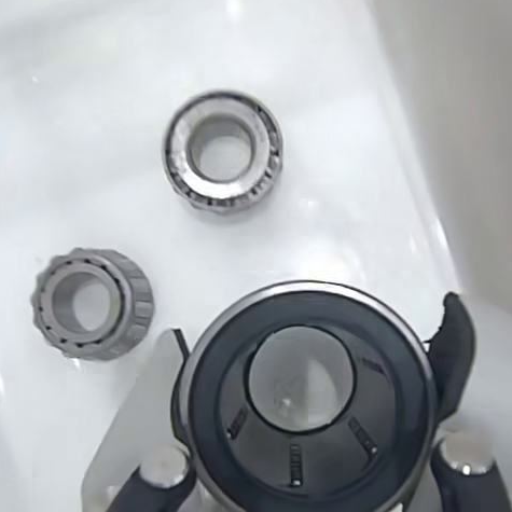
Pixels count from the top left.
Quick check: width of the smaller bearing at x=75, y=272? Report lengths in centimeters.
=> 3.7 centimeters
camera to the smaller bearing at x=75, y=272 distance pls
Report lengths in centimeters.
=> 16.4 centimeters
